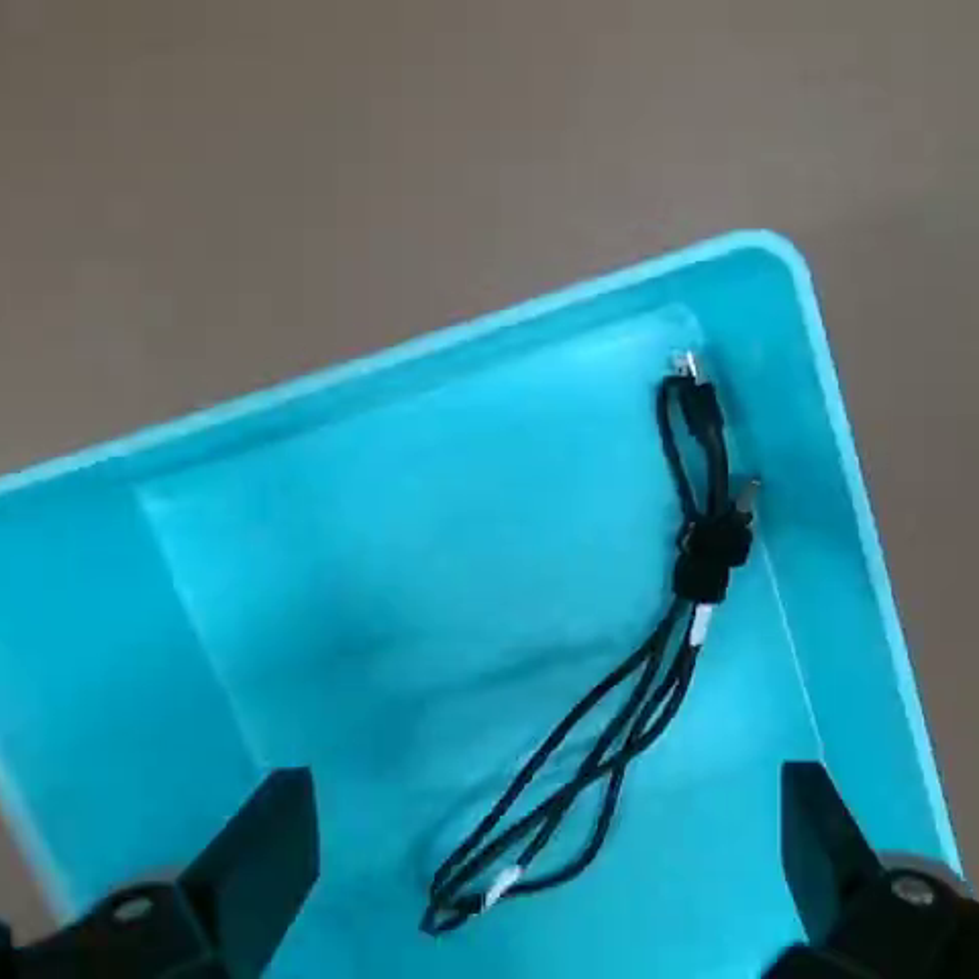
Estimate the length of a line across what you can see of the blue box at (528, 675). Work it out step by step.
Physical size ≈ 24.6 cm
Opposite edges: (22, 844), (881, 558)
Apparent size = √((881 - 22)² + (844 - 558)²) = 905 px
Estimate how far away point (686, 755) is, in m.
0.336
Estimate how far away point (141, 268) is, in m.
0.289
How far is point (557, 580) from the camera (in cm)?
32.0
